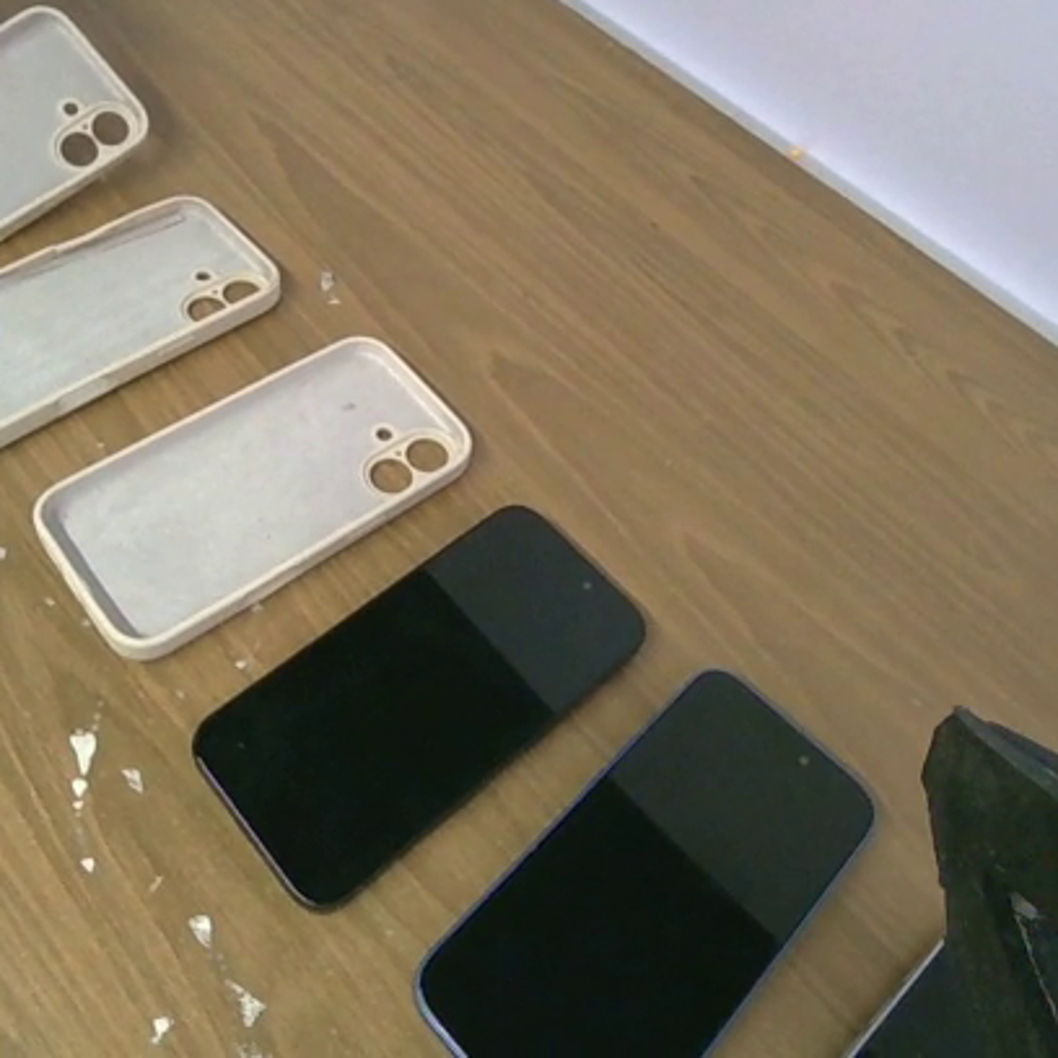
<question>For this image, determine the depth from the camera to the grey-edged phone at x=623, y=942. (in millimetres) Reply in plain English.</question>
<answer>Looks like 289 millimetres.</answer>
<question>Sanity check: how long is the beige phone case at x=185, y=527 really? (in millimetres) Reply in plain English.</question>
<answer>close to 151 millimetres</answer>
